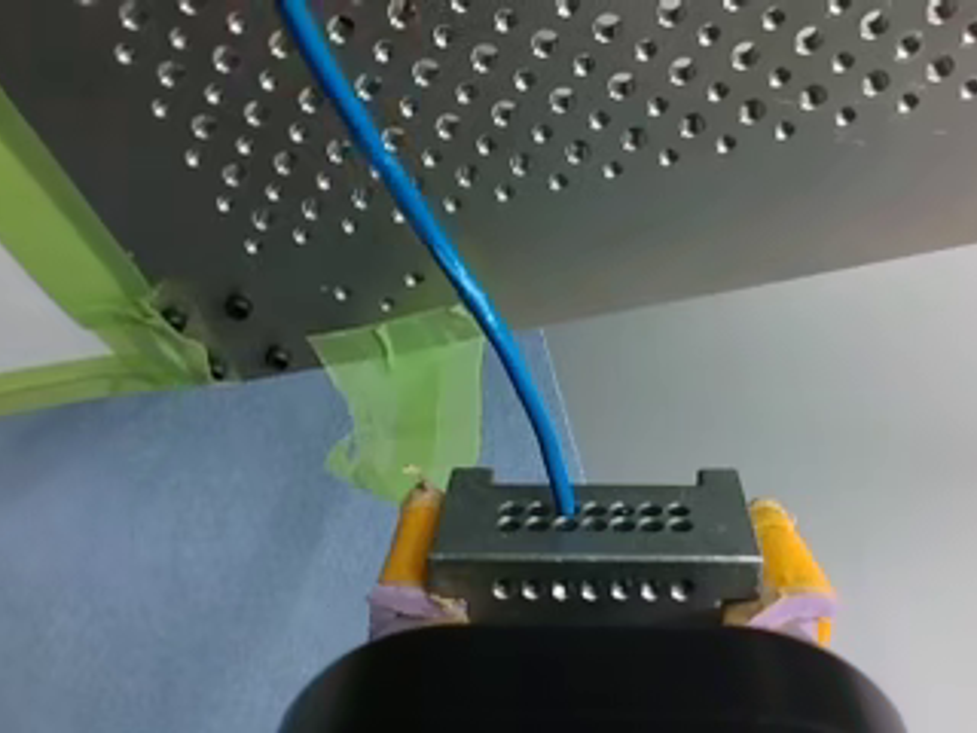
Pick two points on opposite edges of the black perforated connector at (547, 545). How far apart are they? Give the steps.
Physical span ~ 4.0 cm
Endpoints: (432, 545), (755, 545)
Span in pixels = 755 - 432 = 323 px
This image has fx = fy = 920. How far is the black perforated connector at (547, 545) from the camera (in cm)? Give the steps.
Depth = focal length * physical span / span in pixels = 920 * 4.0 / 323 = 11.4 cm
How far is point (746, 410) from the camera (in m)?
0.603
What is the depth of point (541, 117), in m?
0.310
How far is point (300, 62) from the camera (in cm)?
29.6
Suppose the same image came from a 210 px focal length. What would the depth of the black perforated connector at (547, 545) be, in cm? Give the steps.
Depth = focal length * physical span / span in pixels = 210 * 4.0 / 323 = 2.6 cm
